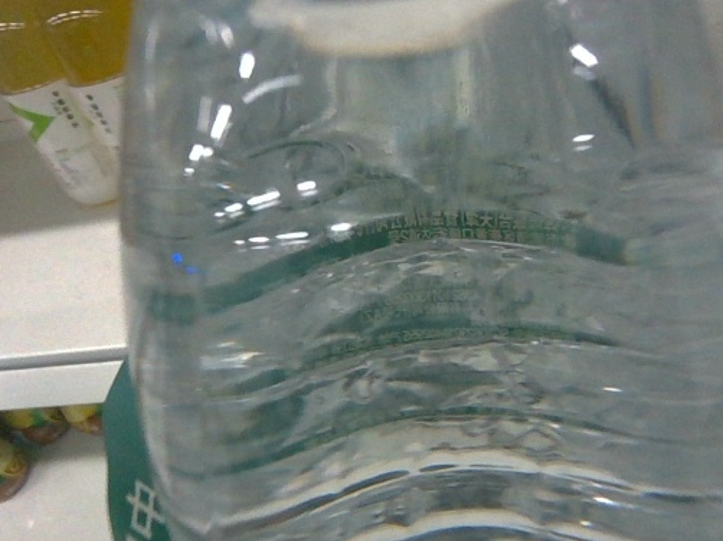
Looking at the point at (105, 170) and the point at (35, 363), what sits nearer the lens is the point at (35, 363).
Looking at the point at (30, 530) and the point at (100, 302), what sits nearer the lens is the point at (100, 302).
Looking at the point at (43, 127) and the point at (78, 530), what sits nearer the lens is the point at (43, 127).
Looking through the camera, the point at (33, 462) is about 68.8cm away.
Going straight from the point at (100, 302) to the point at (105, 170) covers 13.6cm.
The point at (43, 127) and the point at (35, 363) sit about 18.3cm from each other.
